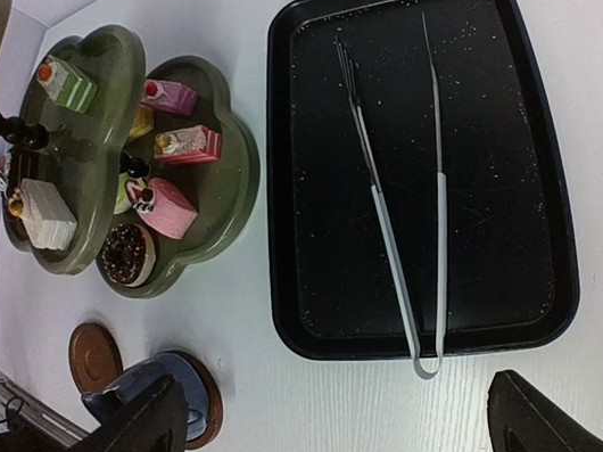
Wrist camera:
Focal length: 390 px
the black tray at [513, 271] separation from fingertips	23 centimeters
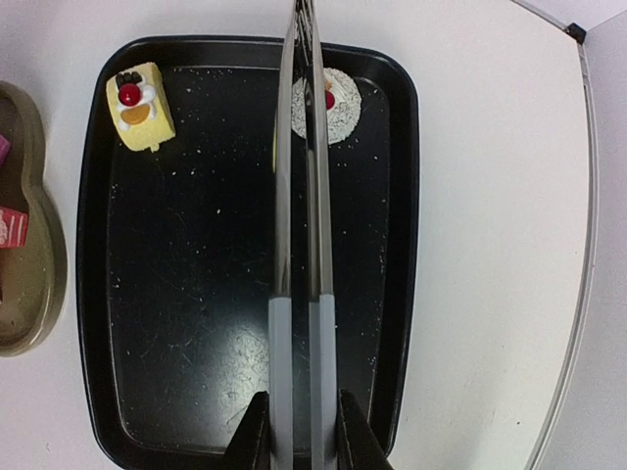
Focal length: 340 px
the black tray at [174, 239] separation from fingertips	17 centimeters
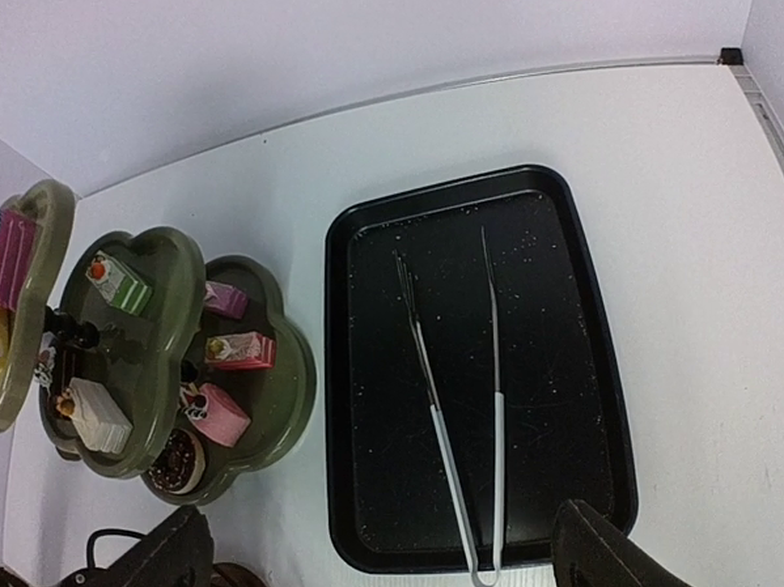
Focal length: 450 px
the black rectangular tray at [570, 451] separation from fingertips	27 centimeters
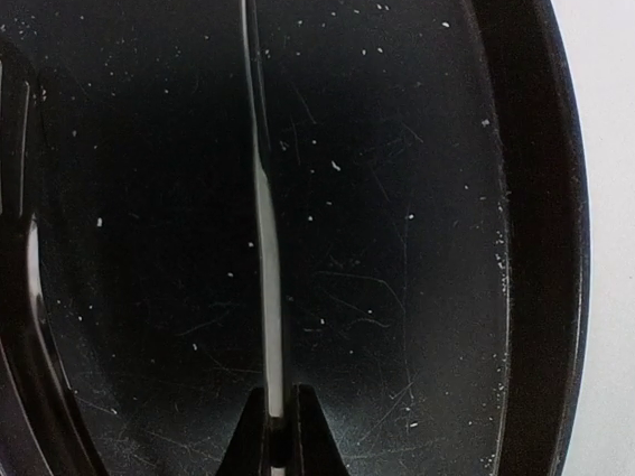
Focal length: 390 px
the black tray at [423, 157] separation from fingertips	8 centimeters
